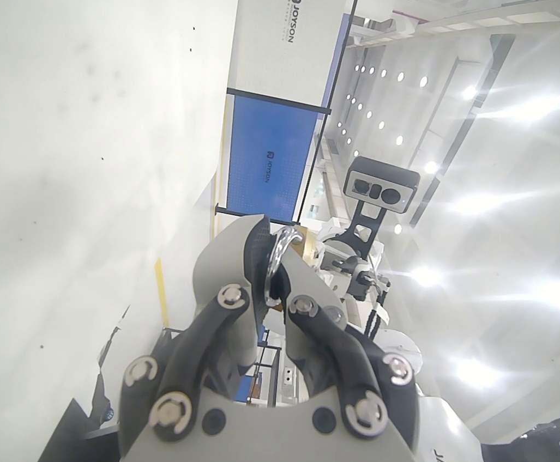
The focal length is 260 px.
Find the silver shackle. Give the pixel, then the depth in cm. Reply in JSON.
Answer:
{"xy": [278, 261], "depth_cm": 11.7}

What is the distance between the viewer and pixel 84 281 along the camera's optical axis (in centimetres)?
20.0

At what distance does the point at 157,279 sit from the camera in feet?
6.609

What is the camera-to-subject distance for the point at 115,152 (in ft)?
0.676

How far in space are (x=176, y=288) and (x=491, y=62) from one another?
7.196 meters

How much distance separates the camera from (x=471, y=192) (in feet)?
17.408

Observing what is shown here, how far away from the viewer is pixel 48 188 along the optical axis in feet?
0.478

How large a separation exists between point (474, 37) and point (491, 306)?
222.18 inches

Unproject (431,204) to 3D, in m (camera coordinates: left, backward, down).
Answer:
(-3.555, -6.110, -0.623)

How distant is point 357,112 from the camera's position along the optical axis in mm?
8045

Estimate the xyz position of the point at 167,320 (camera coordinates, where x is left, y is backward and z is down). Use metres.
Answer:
(1.084, -2.450, 0.864)

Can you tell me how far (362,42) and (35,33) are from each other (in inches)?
353.33

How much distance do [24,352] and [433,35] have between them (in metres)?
8.540

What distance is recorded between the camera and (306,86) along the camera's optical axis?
8.246 ft

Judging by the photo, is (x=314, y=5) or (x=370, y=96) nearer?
(x=314, y=5)

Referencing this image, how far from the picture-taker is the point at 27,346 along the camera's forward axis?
0.496ft

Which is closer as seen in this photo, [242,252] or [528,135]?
[242,252]
